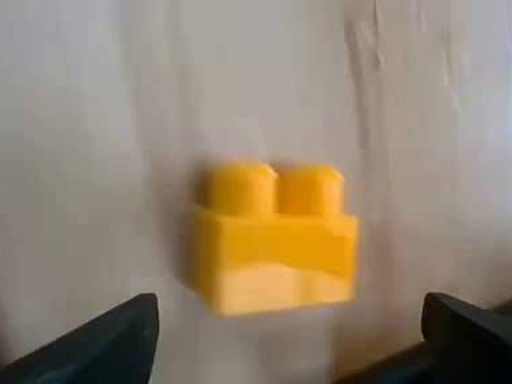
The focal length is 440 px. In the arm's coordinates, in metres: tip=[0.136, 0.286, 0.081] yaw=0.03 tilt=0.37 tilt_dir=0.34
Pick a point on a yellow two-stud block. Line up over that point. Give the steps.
Yellow two-stud block: at (275, 231)
Where the gripper would land: (224, 248)
Offset right in the picture ≈ 0.021 m
Offset up in the picture ≈ 0.005 m
Picture right, in the arm's axes = (cos(yaw), sin(yaw)) = (cos(0.03), sin(0.03)) = (1.000, 0.030)
Picture up, in the arm's axes = (-sin(yaw), cos(yaw)) = (-0.030, 1.000)
Move = offset right * picture right + offset up * picture up = 0.021 * (1.000, 0.030) + 0.005 * (-0.030, 1.000) = (0.021, 0.006) m
New position = tip + move = (0.136, 0.286) + (0.021, 0.006) = (0.157, 0.292) m
Distance to move = sqrt(0.021^2 + 0.006^2) = 0.022 m
Lined up already (within 0.02 m)? 0.022 >= 0.02, so no
